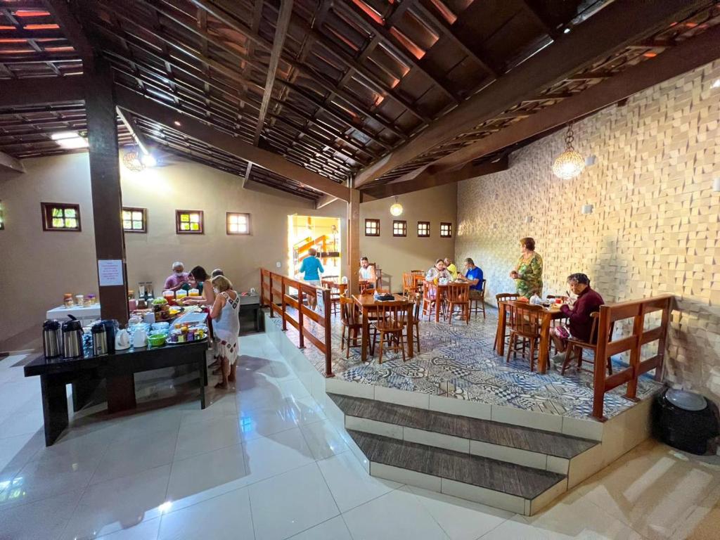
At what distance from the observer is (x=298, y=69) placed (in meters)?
2.66

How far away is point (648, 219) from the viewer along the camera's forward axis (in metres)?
3.48

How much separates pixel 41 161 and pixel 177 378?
509cm

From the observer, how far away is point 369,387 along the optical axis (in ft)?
9.93

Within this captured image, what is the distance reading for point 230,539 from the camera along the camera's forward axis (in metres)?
1.81

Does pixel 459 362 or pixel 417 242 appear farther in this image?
pixel 417 242

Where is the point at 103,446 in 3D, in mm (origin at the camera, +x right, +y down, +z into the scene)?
(-2492, 1719, 2664)

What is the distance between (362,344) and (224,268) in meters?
4.97

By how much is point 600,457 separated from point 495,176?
6.49m

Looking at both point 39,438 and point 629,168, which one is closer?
point 39,438

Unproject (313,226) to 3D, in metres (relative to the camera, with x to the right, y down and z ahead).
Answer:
(-1.71, -1.58, 10.04)

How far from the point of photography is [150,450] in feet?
8.61

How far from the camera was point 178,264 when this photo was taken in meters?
5.70

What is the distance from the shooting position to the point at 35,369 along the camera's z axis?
259 centimetres

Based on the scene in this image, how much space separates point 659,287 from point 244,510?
4.94 metres

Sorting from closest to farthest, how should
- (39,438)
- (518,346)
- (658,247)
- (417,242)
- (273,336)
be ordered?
(39,438) < (658,247) < (518,346) < (273,336) < (417,242)

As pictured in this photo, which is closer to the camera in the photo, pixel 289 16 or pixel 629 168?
pixel 289 16

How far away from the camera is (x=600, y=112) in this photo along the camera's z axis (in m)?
4.12

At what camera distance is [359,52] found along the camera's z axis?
96.2 inches

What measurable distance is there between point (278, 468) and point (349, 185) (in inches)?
173

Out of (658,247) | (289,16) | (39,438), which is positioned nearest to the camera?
(289,16)

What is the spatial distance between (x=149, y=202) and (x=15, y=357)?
3.66m

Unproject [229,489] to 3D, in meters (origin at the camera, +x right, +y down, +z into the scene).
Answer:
(-1.05, 1.76, 2.20)
